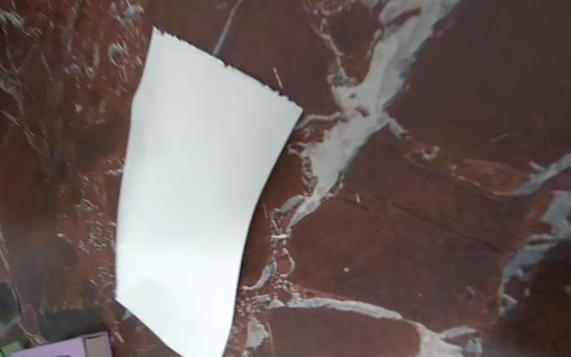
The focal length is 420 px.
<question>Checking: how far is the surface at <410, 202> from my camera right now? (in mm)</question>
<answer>129mm</answer>
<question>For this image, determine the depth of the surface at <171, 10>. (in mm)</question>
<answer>188mm</answer>
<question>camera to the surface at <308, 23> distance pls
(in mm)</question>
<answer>147mm</answer>
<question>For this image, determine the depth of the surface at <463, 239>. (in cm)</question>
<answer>12.1cm</answer>
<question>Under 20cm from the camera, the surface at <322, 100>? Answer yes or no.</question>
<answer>Yes</answer>
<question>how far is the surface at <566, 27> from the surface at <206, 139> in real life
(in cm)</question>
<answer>12.3cm</answer>
